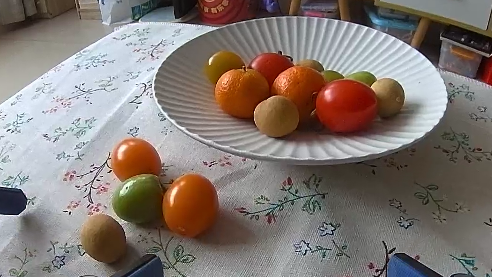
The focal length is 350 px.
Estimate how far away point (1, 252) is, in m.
0.17
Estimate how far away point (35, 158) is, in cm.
23.4
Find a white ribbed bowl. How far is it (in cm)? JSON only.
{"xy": [347, 48], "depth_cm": 29.1}
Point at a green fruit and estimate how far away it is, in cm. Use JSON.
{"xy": [138, 198], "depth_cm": 17.7}
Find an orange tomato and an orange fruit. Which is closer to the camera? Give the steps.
Orange tomato: pixel (190, 200), depth: about 17.3 cm
Orange fruit: pixel (240, 88), depth: about 21.6 cm
Compare the depths: 17.3 < 21.6
Closer to the camera: orange tomato
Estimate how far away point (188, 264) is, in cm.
17.1
